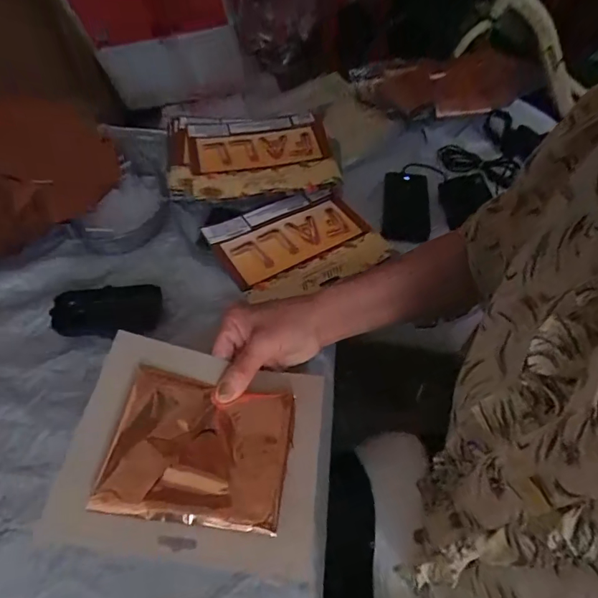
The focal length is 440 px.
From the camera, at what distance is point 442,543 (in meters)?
0.344

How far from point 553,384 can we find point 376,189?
66.8 centimetres

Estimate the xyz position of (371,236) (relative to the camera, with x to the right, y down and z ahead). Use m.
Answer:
(0.093, -0.080, 0.561)

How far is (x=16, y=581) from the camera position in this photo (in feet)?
1.118

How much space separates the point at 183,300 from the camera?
1.642 ft

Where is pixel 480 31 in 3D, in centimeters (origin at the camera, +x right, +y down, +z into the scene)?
(56.4, -83.0, 135.6)

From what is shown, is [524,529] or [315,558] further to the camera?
[315,558]

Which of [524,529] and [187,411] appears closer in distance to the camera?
[524,529]

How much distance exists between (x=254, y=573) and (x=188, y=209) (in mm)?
410

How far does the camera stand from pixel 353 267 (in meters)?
0.532

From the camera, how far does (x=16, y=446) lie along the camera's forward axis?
40.0 cm

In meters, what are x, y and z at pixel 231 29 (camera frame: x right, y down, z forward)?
(-0.177, -0.709, 1.152)

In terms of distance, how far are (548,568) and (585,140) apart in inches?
10.23

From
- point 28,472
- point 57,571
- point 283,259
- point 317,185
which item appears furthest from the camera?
point 317,185

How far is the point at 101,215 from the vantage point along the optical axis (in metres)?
0.539

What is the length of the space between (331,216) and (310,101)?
0.472 metres

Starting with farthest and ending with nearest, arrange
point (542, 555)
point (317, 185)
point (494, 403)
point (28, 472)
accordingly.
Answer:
1. point (317, 185)
2. point (28, 472)
3. point (494, 403)
4. point (542, 555)

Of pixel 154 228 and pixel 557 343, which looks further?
pixel 154 228

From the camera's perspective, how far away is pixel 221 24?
1.095m

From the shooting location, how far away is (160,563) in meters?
0.346

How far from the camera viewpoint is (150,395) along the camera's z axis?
364mm

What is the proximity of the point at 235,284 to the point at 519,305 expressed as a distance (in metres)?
0.302

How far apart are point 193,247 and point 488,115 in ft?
2.224
